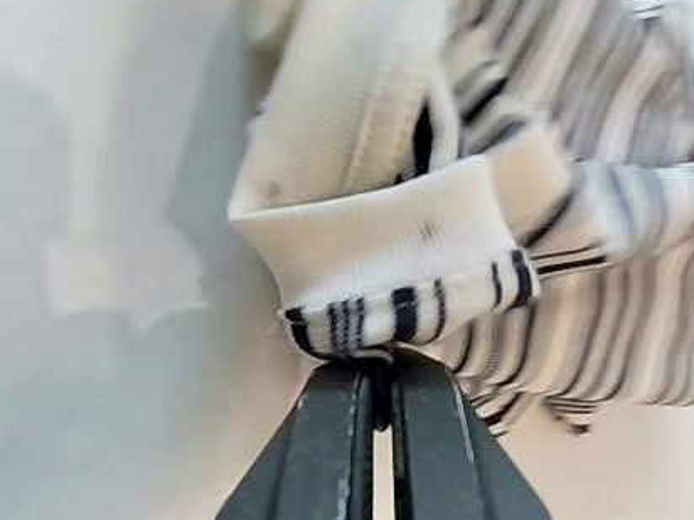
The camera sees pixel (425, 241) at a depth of 9 centimetres.
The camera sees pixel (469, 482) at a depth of 6 centimetres.
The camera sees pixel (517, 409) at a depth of 16 centimetres.
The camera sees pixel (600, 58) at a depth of 17 centimetres.
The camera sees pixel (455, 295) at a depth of 9 centimetres.
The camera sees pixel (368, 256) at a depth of 9 centimetres.
